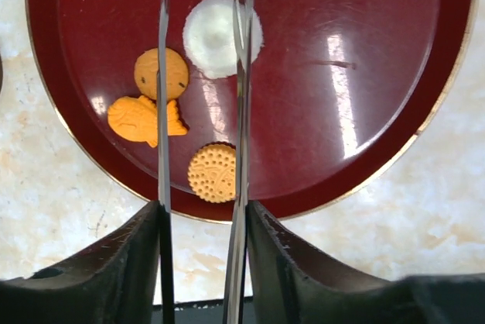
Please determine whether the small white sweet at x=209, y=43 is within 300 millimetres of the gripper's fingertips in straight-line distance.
Yes.
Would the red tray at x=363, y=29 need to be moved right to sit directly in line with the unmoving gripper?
No.
